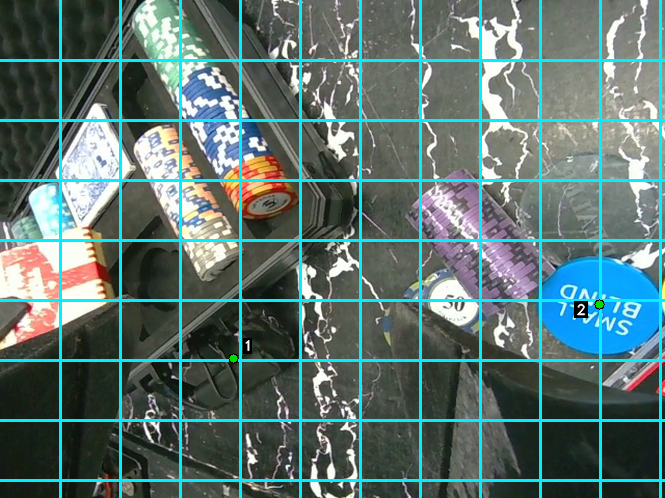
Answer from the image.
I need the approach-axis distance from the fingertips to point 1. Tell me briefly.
Something like 0.078 m.

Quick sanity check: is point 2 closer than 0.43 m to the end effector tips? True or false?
true

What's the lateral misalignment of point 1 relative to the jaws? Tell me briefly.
Estimate: 0.031 m left.

